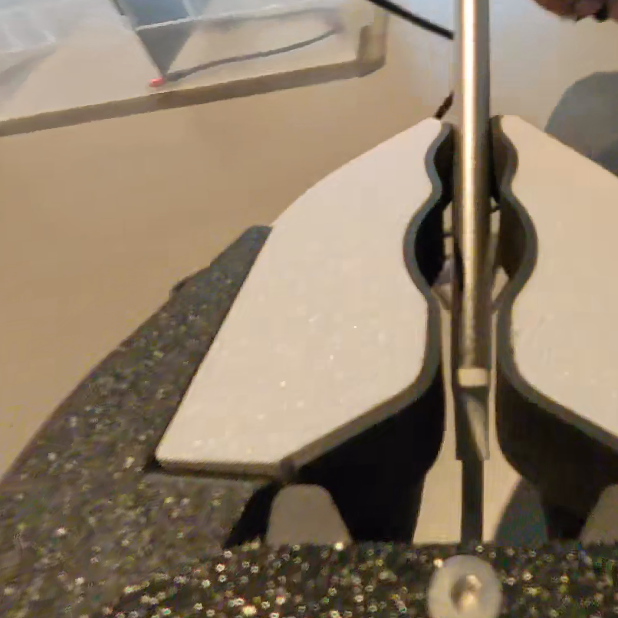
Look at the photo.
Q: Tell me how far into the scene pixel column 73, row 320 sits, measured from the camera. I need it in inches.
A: Roughly 13.0 in.
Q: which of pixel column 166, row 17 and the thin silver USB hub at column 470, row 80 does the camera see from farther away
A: Pixel column 166, row 17 is deeper.
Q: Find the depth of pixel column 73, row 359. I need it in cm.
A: Roughly 31.2 cm.
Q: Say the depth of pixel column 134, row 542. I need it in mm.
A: 68 mm, roughly.
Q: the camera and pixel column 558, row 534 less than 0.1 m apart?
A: No.
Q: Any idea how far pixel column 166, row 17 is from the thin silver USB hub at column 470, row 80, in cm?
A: That's roughly 34.0 cm.
